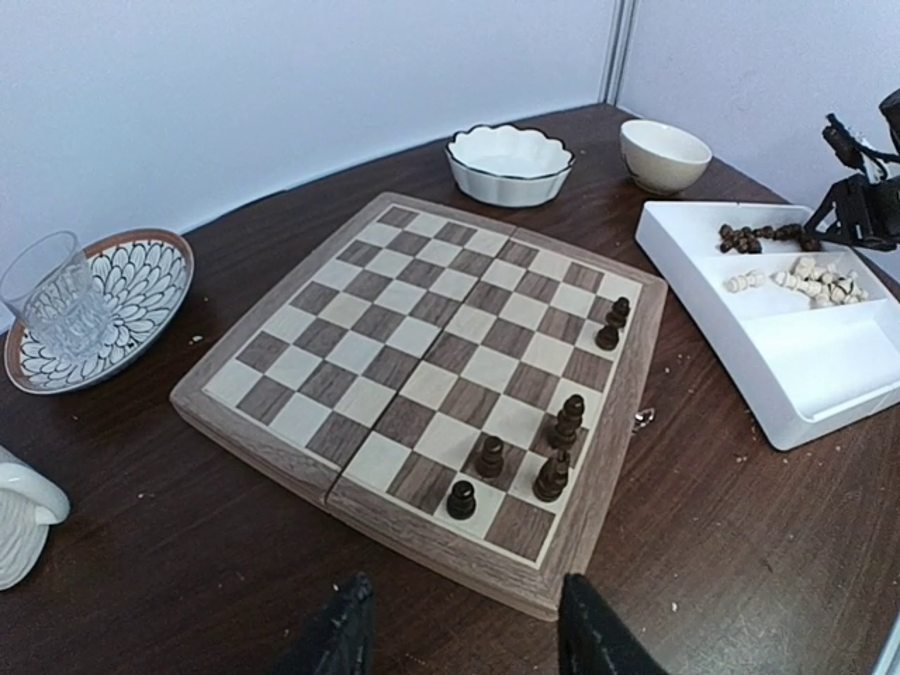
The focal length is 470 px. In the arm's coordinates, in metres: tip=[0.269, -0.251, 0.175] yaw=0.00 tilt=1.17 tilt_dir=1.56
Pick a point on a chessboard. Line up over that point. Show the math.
Chessboard: pixel (436, 329)
Going straight down, the gripper lands at: (457, 663)
Offset right in the image: about -0.018 m
Offset up in the image: about 0.211 m
Image right, in the arm's axes = (cos(yaw), sin(yaw)) = (cos(0.00), sin(0.00)) = (1.000, 0.000)
Image up, in the arm's axes = (-sin(yaw), cos(yaw)) = (0.000, 1.000)
Move = offset right * image right + offset up * image up = -0.018 * (1.000, 0.000) + 0.211 * (0.000, 1.000) = (-0.018, 0.211) m
New position = tip + move = (0.269, -0.251) + (-0.018, 0.211) = (0.251, -0.040) m
Length of the move = sqrt((-0.018)^2 + 0.211^2) = 0.212 m
Lined up already (within 0.02 m)? 0.212 >= 0.02, so no
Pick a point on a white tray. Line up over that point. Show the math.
White tray: pixel (813, 371)
Going straight down, the gripper lands at: (457, 663)
Offset right in the image: about 0.317 m
Offset up in the image: about 0.201 m
Image right, in the arm's axes = (cos(yaw), sin(yaw)) = (cos(0.00), sin(0.00)) = (1.000, 0.000)
Image up, in the arm's axes = (-sin(yaw), cos(yaw)) = (0.000, 1.000)
Move = offset right * image right + offset up * image up = 0.317 * (1.000, 0.000) + 0.201 * (0.000, 1.000) = (0.317, 0.201) m
New position = tip + move = (0.269, -0.251) + (0.317, 0.201) = (0.586, -0.050) m
Length of the move = sqrt(0.317^2 + 0.201^2) = 0.375 m
Lined up already (within 0.02 m)? 0.375 >= 0.02, so no
